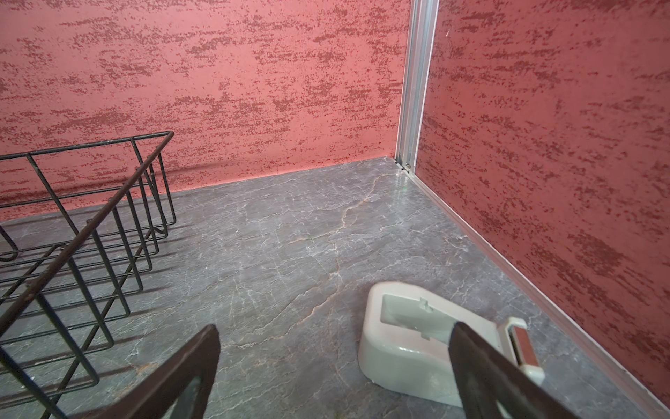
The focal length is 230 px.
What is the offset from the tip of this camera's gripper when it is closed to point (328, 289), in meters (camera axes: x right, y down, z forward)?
(-0.003, 0.033, 0.154)

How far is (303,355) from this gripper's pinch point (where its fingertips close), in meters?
0.127

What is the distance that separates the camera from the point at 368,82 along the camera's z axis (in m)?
0.436

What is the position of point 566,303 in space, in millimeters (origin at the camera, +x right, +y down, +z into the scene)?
(264, 103, 262)

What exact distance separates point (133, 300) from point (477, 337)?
0.315m

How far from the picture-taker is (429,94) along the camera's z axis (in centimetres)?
42.8

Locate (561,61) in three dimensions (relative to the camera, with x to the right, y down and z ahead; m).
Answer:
(0.226, -0.130, 0.229)

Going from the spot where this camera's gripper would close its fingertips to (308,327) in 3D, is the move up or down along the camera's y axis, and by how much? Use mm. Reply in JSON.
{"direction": "down", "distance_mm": 55}

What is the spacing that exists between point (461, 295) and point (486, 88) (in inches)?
10.01

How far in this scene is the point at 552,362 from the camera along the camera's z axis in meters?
0.183

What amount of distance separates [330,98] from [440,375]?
40.9 cm

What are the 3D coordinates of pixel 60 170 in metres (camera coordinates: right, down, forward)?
(-0.452, -0.054, 0.392)

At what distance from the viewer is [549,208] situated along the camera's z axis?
0.863 feet

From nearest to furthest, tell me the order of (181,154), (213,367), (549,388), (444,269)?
1. (213,367)
2. (549,388)
3. (444,269)
4. (181,154)

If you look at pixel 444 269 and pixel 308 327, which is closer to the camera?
pixel 308 327

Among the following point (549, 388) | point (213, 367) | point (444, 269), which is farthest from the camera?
point (444, 269)

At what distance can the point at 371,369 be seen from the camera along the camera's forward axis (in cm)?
17.5

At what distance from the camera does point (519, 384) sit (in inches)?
2.62

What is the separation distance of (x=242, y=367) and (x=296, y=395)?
5.1 centimetres

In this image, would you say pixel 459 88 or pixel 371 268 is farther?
pixel 459 88

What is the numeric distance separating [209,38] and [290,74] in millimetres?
125

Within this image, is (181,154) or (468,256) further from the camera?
(181,154)

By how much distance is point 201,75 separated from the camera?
36.9 cm

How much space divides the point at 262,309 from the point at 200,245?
139mm

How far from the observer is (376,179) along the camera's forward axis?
0.417 m

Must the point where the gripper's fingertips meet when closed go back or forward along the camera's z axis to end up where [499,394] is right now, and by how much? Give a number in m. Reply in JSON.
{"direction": "back", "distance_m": 0.021}

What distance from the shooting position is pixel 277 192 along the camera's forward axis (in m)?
0.404
